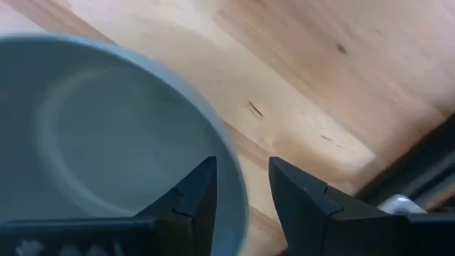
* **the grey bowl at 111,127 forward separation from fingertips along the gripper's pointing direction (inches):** 1.9
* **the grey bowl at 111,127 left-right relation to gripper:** left
